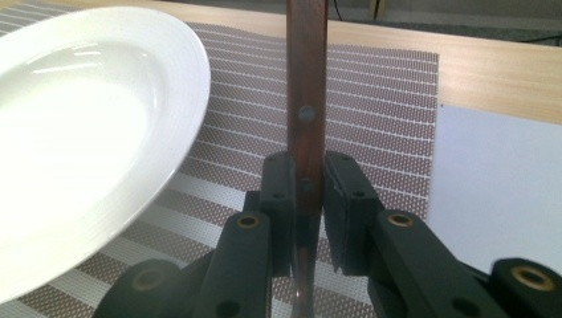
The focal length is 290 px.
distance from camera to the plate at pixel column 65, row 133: 0.194 m
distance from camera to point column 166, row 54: 0.188 m
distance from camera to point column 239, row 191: 0.163 m
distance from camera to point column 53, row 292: 0.144 m
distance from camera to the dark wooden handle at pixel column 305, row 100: 0.086 m
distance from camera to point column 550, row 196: 0.142 m
